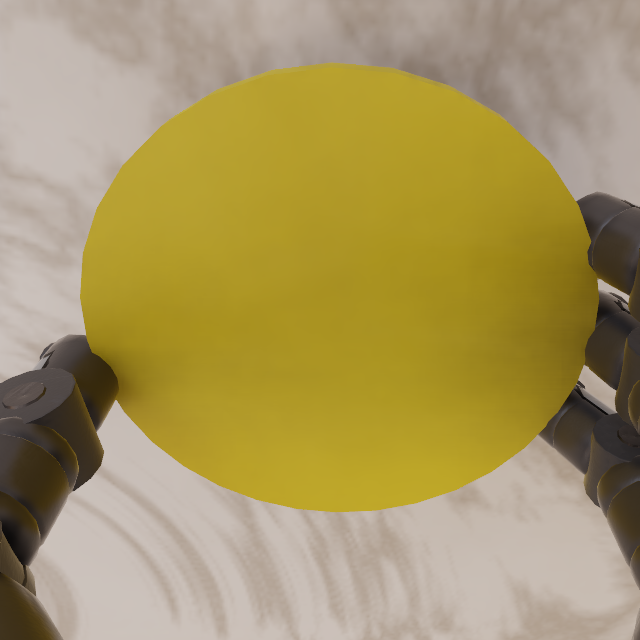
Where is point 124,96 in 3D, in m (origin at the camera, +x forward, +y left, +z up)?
(0.160, 0.055, 0.062)

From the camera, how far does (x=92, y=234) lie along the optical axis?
0.114 metres

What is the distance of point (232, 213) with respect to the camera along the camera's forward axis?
10.9 centimetres

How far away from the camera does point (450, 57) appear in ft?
0.507

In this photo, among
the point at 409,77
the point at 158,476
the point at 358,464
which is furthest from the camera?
the point at 158,476

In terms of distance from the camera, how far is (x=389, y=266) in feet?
0.371

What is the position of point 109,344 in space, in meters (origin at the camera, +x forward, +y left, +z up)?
(0.127, 0.047, -0.005)

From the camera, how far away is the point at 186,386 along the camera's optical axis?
0.132m

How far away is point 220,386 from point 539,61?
0.121 metres

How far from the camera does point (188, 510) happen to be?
9.67 inches

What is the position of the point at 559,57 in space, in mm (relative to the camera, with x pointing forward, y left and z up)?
(155, -65, 71)

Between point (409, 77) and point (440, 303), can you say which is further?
point (440, 303)

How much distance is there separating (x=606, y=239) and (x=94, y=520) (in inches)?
9.13

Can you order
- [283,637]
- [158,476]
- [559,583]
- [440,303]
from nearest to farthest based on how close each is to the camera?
[440,303]
[158,476]
[559,583]
[283,637]

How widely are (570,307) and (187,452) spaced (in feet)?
0.314

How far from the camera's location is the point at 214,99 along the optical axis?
0.099 meters

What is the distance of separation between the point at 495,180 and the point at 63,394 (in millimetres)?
92

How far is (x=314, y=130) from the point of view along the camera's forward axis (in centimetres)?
10.1

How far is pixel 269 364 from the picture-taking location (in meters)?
0.127

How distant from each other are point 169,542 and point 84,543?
38 mm

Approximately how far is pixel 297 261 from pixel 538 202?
0.047 metres

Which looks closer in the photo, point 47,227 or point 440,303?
point 440,303

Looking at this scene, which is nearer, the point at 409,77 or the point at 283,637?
the point at 409,77
